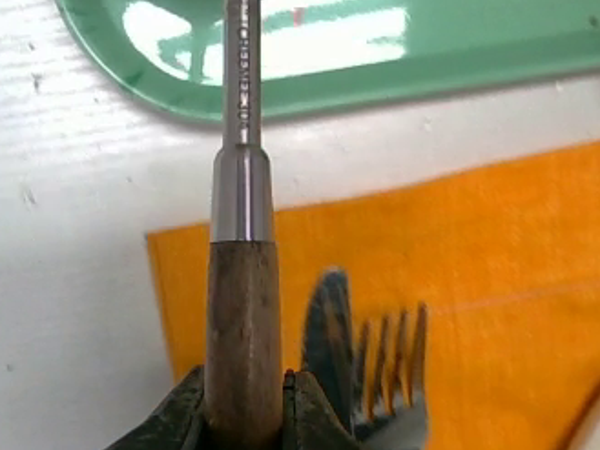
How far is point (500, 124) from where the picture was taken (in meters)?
0.23

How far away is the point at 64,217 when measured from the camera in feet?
0.70

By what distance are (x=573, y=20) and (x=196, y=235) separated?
13.3 cm

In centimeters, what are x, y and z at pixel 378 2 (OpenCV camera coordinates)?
(2.3, -6.5, 21.8)

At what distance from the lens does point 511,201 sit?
0.23m

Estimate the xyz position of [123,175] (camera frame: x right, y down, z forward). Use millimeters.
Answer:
(-53, -14, 214)

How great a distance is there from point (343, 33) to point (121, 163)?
0.08 m

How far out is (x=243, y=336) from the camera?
0.11 metres

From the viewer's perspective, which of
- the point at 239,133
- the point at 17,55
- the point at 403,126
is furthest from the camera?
the point at 403,126

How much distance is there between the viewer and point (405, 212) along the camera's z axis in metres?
0.22

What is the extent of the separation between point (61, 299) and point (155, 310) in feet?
0.09

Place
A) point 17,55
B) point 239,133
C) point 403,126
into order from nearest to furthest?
1. point 239,133
2. point 17,55
3. point 403,126

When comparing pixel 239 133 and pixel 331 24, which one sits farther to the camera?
pixel 331 24

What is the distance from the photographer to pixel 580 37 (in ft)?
0.75

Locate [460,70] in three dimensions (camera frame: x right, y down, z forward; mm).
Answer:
(48, -46, 224)

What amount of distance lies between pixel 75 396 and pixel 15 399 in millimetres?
18

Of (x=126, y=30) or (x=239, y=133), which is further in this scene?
(x=126, y=30)

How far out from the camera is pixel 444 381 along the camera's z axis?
23.2 cm

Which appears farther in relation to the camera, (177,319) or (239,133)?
(177,319)

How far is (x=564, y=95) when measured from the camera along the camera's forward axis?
234mm

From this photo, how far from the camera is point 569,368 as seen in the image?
237mm

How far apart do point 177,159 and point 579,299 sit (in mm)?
136

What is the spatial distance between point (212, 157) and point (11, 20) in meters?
0.07
